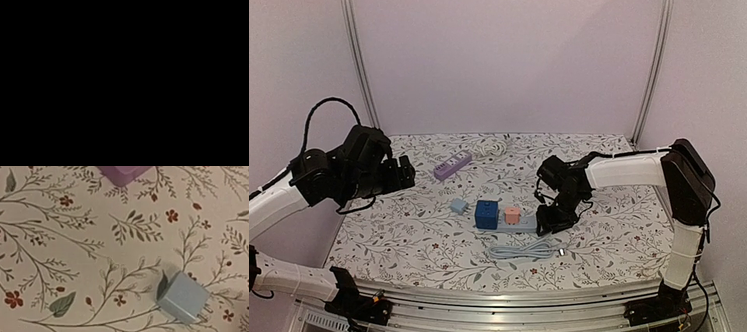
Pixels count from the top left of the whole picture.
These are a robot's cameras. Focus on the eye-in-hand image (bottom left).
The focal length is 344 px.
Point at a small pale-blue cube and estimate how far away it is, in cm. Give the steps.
Pixel: (184, 297)
Opposite edges: (170, 315), (190, 278)
Size in the image = sqrt((190 - 170)^2 + (315 - 278)^2) = 42 px
Physical size: about 4.4 cm
Distance = focal length * physical size / size in the image = 344 * 4.4 / 42 = 36.0 cm
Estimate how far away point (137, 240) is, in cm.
39.0
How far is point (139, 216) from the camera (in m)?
0.40
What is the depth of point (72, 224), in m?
0.38
